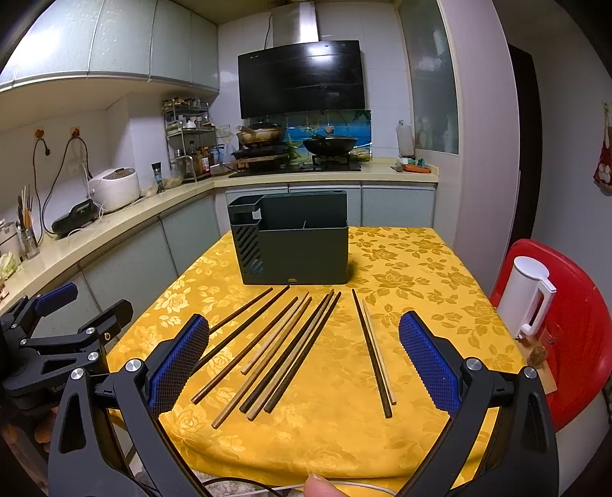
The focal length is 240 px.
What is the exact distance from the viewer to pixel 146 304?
30.27 inches

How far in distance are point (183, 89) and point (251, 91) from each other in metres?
0.48

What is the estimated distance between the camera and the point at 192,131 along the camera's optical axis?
131.8cm

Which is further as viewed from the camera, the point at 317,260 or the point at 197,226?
the point at 197,226

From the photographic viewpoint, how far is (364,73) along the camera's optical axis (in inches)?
49.33

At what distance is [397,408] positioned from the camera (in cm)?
20.5

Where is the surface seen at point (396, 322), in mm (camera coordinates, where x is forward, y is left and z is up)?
(334, -143, -110)

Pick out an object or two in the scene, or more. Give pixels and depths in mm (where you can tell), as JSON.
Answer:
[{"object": "dark green utensil holder", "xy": [294, 239], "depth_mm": 385}, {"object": "white kettle", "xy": [525, 296]}, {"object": "red chair", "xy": [573, 324]}, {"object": "table", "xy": [420, 275], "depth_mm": 442}]

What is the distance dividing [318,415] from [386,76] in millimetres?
1813

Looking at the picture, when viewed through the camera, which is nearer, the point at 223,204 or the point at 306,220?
the point at 306,220

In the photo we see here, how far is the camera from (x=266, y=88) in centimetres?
130.6

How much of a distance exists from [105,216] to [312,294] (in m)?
1.11

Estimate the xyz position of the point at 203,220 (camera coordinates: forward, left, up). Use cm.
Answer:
(118.0, 53.9, 16.4)

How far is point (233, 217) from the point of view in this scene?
1.255 ft

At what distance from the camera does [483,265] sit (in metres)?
0.85

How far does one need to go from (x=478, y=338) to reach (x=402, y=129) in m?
1.44

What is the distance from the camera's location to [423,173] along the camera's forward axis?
1.03 metres

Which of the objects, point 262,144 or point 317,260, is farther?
point 262,144
